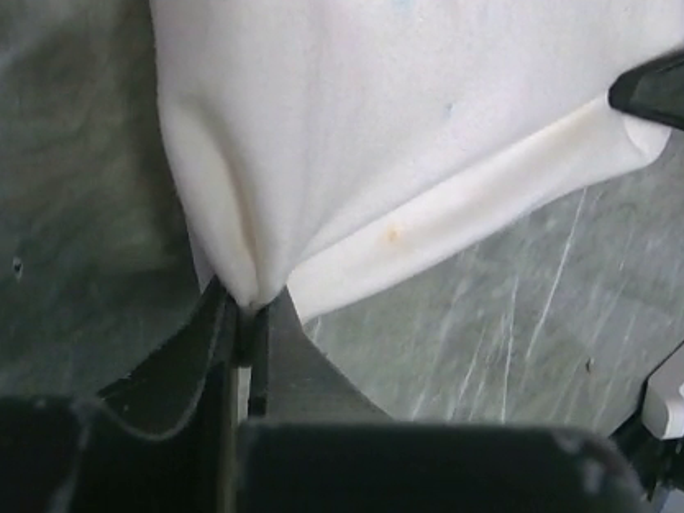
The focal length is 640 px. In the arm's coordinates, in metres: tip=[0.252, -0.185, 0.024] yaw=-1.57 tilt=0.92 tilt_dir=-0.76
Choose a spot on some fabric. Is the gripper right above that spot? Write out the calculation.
Fabric: at (401, 7)
Spot straight below the gripper: (214, 273)
Gap right in the picture ≈ 0.041 m
Gap up in the picture ≈ 0.064 m
Picture right, in the arm's axes = (cos(yaw), sin(yaw)) = (cos(-1.57), sin(-1.57)) = (0.001, -1.000)
Picture up, in the arm's axes = (-sin(yaw), cos(yaw)) = (1.000, 0.001)
Move = gap right * picture right + gap up * picture up = 0.041 * (0.001, -1.000) + 0.064 * (1.000, 0.001) = (0.064, -0.041) m
Target = tip + move = (0.252, -0.185) + (0.064, -0.041) = (0.316, -0.226) m
Distance to move = sqrt(0.064^2 + (-0.041)^2) = 0.076 m
Lined up (within 0.02 m)? 0.076 >= 0.02, so no
